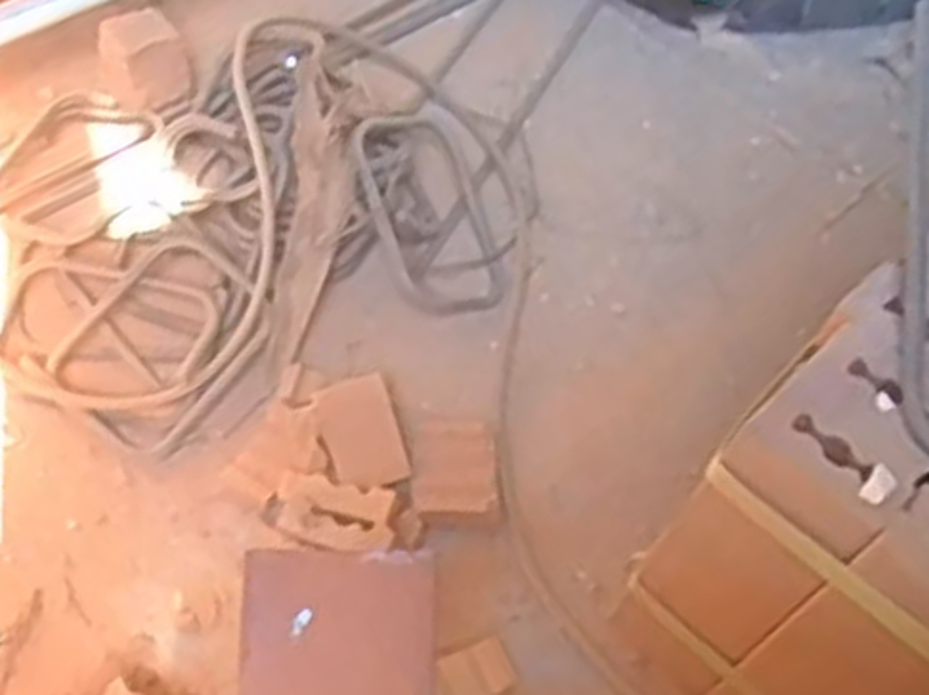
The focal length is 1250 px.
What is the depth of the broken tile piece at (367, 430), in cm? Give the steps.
Edges: (345, 379), (377, 486)
Physical span: about 6.3 cm
Apparent span = sqrt((377 - 345)^2 + (486 - 379)^2) = 112 px
Distance from the camera = focal length * physical span / apparent span = 1250 * 6.3 / 112 = 70.3 cm
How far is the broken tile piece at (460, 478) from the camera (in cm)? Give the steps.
Edges: (454, 419), (454, 522)
Physical span: about 5.8 cm
Apparent span = 522 - 419 = 103 px
Distance from the camera = focal length * physical span / apparent span = 1250 * 5.8 / 103 = 70.4 cm
